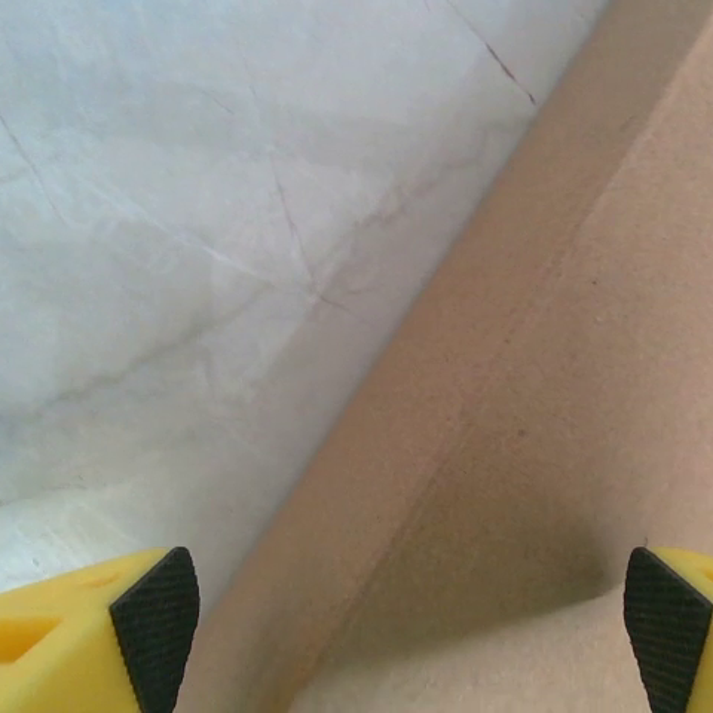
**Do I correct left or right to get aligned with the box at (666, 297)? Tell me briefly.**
Right, as far as I can tell.

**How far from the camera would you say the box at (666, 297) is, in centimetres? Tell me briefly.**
9.9 centimetres, roughly.

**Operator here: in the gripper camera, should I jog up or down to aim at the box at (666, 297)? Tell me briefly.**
Up.

